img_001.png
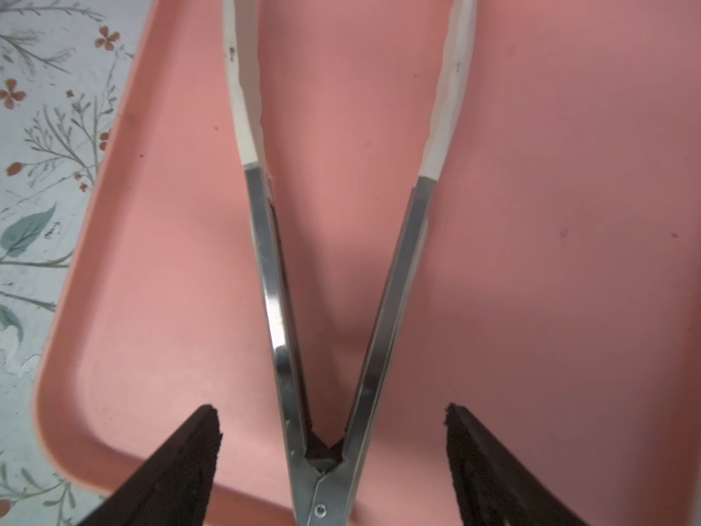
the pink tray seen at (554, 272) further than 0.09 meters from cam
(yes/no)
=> Yes.
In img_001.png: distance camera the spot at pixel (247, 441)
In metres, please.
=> About 0.130 meters.
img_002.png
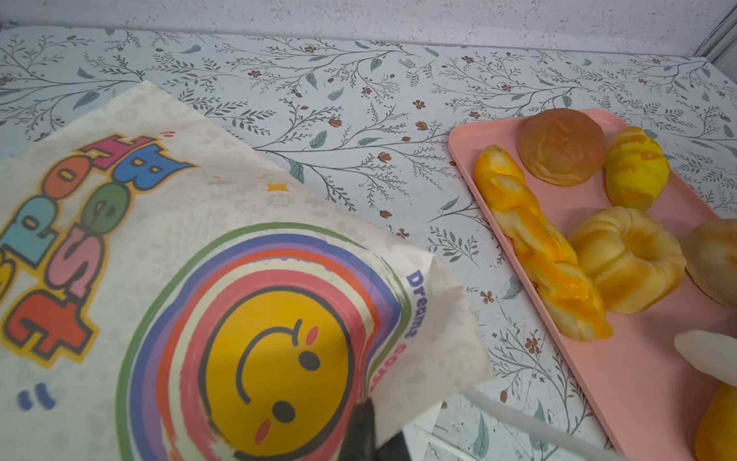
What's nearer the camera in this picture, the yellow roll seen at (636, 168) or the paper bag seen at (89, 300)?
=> The paper bag.
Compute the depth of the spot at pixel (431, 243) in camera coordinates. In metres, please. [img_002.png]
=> About 0.310 meters.
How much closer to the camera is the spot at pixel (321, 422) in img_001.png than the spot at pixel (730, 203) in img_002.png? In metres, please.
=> 0.262 meters.
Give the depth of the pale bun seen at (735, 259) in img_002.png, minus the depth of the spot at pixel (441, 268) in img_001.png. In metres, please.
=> 0.153 meters.
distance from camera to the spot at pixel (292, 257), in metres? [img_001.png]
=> About 0.134 meters.
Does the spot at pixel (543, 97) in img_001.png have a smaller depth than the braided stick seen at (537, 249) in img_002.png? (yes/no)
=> Yes.
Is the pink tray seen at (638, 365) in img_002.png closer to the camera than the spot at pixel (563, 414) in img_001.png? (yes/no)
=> No.
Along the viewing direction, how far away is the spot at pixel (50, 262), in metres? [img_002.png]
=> About 0.149 meters.
